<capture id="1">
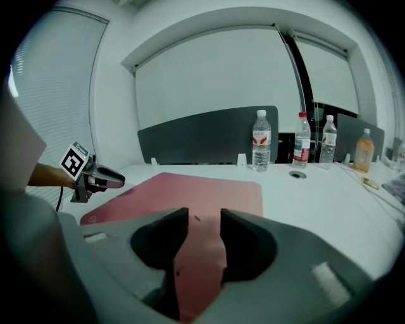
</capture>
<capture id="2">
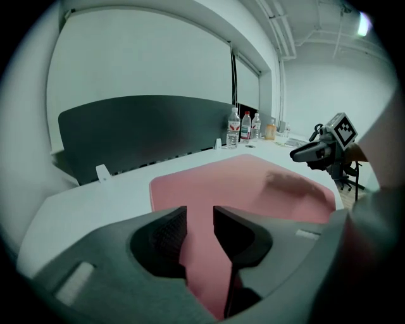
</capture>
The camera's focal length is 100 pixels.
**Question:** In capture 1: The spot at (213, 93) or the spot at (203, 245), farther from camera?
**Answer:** The spot at (213, 93), by depth.

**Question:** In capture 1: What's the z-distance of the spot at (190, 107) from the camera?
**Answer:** Roughly 59.7 centimetres.

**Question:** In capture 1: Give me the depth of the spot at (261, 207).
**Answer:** The spot at (261, 207) sits about 18.1 centimetres away.

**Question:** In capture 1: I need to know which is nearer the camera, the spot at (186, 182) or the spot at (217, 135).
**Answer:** It looks like the spot at (186, 182) is nearer.

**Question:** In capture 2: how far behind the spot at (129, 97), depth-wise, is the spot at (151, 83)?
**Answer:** The spot at (151, 83) is 15.3 centimetres farther back.

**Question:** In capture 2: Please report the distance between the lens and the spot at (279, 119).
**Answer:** 186.3 centimetres from the camera.

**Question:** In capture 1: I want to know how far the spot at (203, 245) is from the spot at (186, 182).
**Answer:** I get 23.5 centimetres.

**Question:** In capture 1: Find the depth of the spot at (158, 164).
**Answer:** It's 60.9 centimetres away.

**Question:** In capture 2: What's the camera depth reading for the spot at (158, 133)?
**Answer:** It's 32.3 centimetres away.

